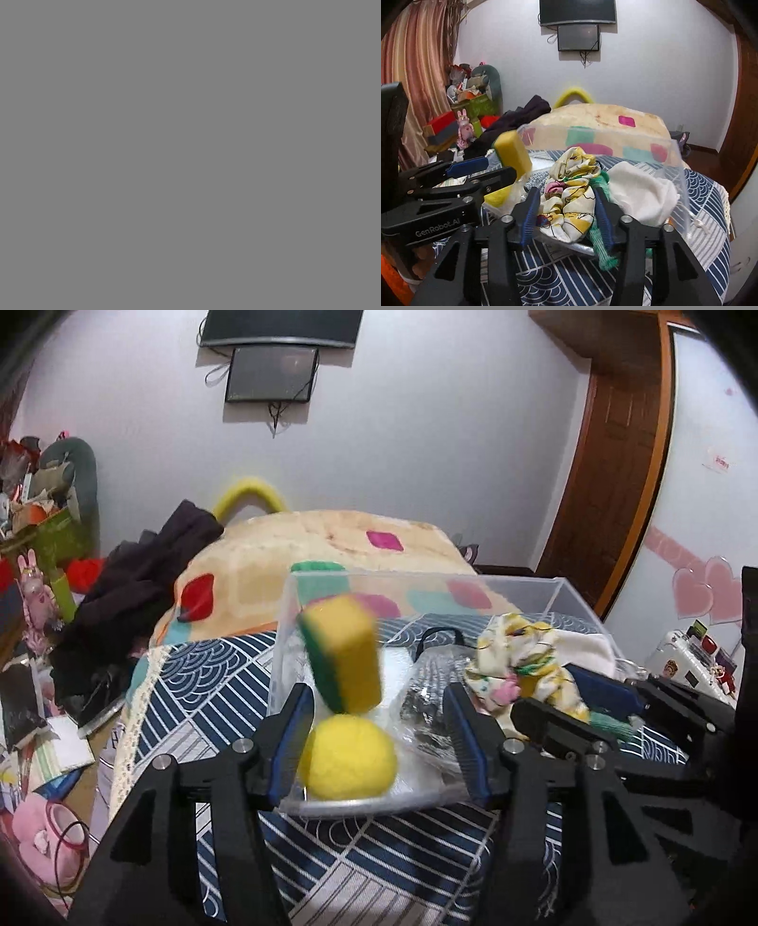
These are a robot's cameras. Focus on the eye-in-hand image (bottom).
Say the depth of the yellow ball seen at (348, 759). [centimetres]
Approximately 11.7 cm.

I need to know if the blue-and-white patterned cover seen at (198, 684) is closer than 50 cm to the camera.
Yes.

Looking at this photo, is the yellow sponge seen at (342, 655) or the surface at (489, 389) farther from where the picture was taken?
The surface at (489, 389) is the more distant one.

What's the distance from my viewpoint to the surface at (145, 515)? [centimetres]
107.6 cm or so.

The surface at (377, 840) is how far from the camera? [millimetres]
I'd estimate 137 mm.

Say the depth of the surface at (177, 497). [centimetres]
Approximately 110.7 cm.

